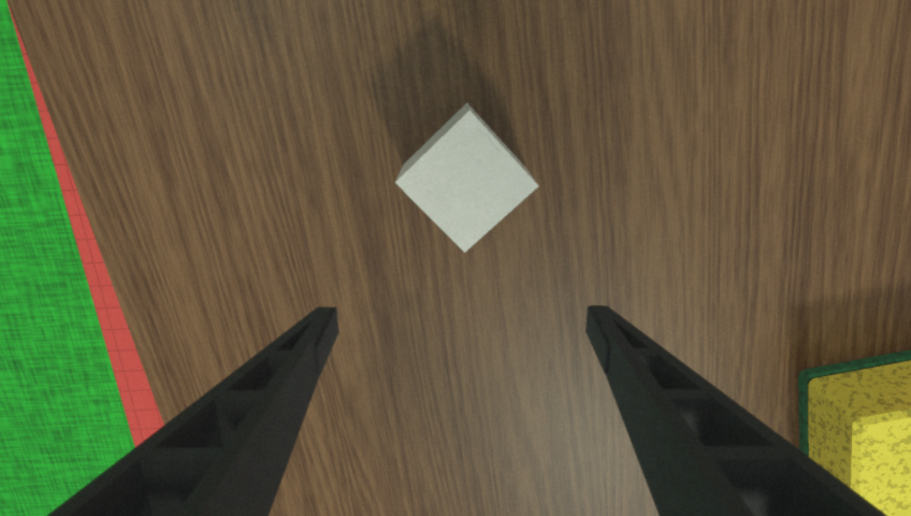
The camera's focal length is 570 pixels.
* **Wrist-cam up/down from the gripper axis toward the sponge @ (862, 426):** Down
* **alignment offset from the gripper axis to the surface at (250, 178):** 8 centimetres to the left / 2 centimetres up
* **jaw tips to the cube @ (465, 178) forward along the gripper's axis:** 5 centimetres
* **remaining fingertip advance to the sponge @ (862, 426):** 4 centimetres
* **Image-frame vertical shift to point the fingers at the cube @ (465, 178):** Up
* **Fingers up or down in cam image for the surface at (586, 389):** Down
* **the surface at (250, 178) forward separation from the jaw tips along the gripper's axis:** 8 centimetres
